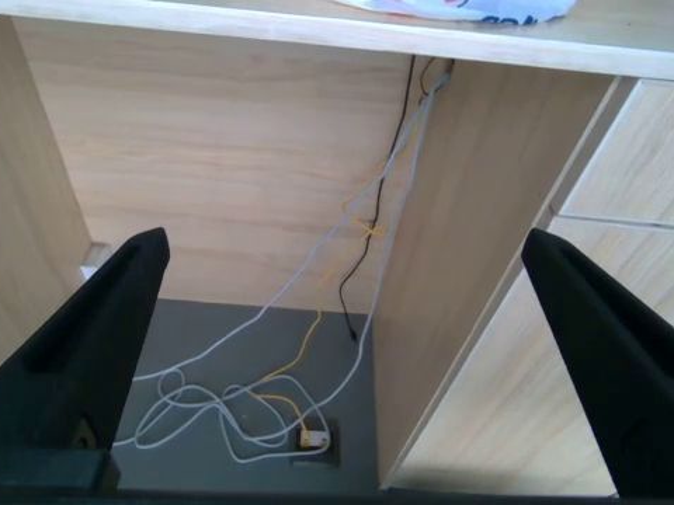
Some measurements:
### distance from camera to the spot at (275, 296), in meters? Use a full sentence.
Along the camera's viewing axis, the spot at (275, 296) is 1.125 m out.

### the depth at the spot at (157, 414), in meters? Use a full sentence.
From the lens, the spot at (157, 414) is about 0.961 m away.

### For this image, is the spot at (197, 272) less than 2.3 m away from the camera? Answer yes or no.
yes

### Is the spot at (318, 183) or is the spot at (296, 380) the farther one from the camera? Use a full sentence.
Of the spot at (318, 183) and the spot at (296, 380), the one with the larger depth is the spot at (296, 380).

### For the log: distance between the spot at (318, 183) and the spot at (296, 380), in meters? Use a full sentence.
Measured in 3D, the distance from the spot at (318, 183) to the spot at (296, 380) is 0.469 m.

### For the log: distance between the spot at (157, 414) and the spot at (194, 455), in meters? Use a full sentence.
The estimated distance from the spot at (194, 455) to the spot at (157, 414) is 0.122 m.

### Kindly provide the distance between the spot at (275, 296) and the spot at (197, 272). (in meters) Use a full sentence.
Measured point to point, the spot at (275, 296) and the spot at (197, 272) are 0.200 m apart.

